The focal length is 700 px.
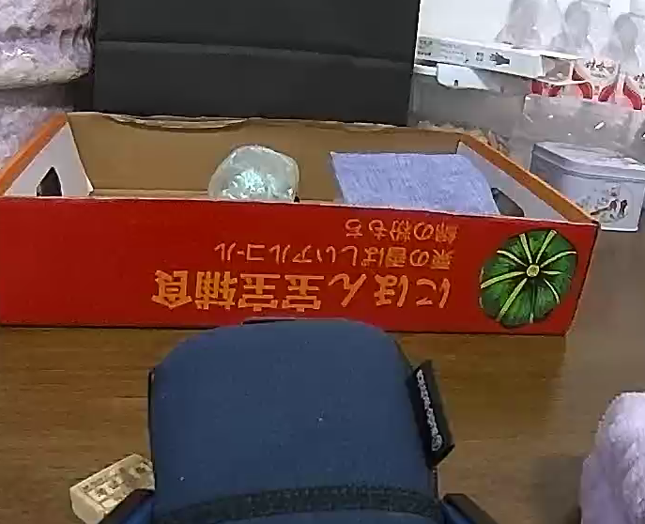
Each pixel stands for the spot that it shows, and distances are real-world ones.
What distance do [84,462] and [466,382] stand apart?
0.184 m

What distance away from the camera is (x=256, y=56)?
0.535 metres

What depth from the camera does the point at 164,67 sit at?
20.73 inches

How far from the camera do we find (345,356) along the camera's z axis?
164 mm

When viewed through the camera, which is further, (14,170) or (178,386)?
(14,170)

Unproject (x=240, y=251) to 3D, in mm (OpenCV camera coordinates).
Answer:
(-40, -5, 341)

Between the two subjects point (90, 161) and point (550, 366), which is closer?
point (550, 366)

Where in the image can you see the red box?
[287,276]

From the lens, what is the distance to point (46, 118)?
0.530 m

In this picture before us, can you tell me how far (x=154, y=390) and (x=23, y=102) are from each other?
43.5 centimetres

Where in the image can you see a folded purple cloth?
[414,182]

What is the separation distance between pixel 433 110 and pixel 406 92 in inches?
1.70

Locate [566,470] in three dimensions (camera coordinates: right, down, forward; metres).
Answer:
(0.105, 0.087, 0.276)

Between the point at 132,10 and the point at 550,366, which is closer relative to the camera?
the point at 550,366

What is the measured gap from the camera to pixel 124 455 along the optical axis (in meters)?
0.256

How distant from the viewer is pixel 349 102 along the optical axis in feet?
1.832

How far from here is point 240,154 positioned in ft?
1.549

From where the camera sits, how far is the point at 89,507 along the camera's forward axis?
0.213 metres

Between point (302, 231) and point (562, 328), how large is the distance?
0.167 meters

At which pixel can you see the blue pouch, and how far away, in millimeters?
(297,497), 126 millimeters

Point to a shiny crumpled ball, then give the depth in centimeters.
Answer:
[254, 173], 47.2 centimeters
